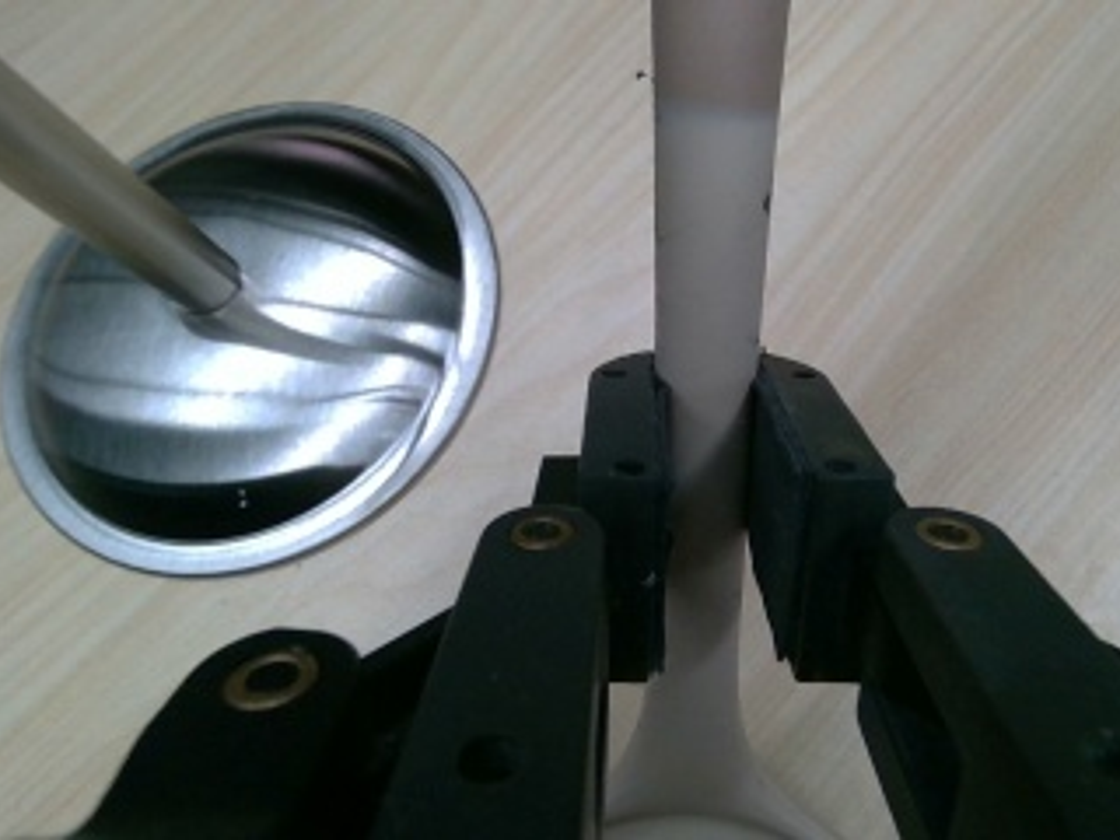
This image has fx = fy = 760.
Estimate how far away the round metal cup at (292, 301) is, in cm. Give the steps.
Actual size: about 14.4 cm
Opposite edges: (63, 531), (439, 155)
Size in pixels = sqrt((439 - 63)^2 + (531 - 155)^2) = 532 px
Depth = focal length * actual size / size in pixels = 760 * 14.4 / 532 = 20.6 cm
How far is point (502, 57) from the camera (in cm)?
23.9
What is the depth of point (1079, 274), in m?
0.198
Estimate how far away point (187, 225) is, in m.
0.184
